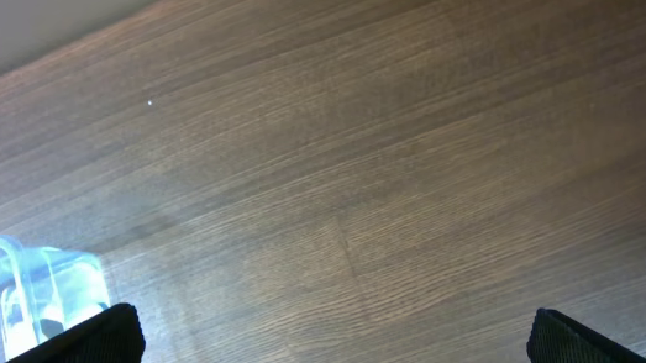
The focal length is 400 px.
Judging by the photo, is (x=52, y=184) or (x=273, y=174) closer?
(x=273, y=174)

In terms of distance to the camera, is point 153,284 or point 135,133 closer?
point 153,284

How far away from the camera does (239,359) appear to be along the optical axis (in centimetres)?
35.1

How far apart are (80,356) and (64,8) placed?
1.422 ft

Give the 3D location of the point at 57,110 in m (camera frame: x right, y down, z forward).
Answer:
(-0.277, -0.074, 0.422)

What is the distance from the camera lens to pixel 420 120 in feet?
1.184

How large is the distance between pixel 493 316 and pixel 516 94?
0.194 metres

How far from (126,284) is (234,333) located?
0.374ft

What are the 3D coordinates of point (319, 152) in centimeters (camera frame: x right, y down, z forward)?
(-0.3, -2.7, 37.1)

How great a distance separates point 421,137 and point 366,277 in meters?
0.133

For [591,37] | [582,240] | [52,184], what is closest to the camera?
[582,240]

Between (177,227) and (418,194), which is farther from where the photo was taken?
(177,227)

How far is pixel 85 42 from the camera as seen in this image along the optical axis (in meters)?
0.431

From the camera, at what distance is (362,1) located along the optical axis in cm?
39.0

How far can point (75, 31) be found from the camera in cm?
42.8

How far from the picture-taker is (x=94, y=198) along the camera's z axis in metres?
0.399

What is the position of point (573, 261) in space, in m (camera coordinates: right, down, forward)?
(0.206, 0.065, 0.321)

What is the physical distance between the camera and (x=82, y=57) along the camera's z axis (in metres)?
0.428

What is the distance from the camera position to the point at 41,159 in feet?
1.362

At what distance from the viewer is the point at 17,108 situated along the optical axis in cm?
43.0

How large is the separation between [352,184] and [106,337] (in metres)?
0.289

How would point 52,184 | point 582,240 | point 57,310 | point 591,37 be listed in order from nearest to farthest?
point 582,240 → point 591,37 → point 57,310 → point 52,184

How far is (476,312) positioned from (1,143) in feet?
1.626
